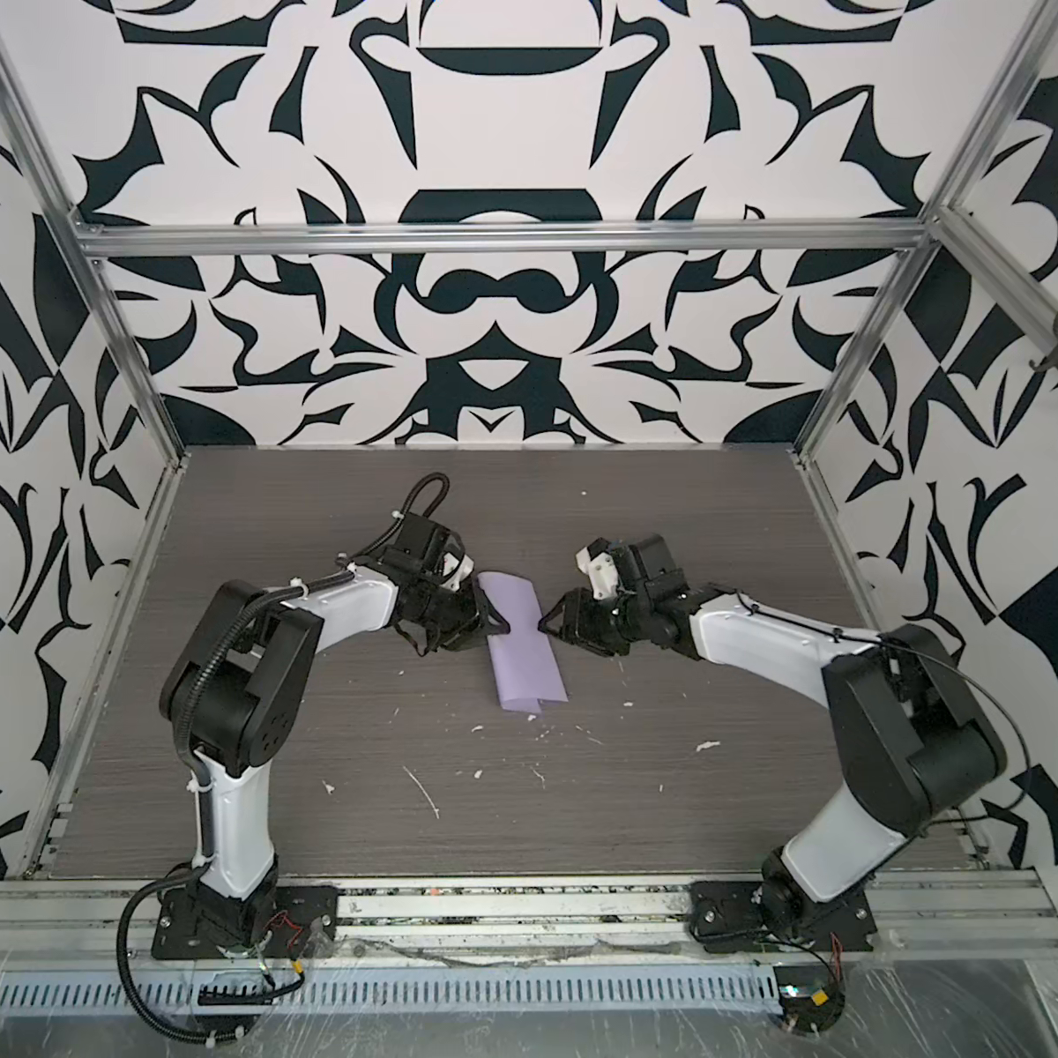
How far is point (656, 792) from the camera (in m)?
0.85
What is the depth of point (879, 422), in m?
1.08
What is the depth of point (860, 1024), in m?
0.70
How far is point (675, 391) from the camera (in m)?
1.20
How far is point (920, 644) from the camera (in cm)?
50.4
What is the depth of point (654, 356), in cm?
114.9
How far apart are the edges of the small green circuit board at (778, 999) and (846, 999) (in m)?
0.07
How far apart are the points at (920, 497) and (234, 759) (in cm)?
100.2
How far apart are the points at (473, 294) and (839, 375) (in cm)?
64.7
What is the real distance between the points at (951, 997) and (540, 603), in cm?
62.6
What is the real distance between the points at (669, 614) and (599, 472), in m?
0.60
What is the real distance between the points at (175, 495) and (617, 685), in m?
0.83
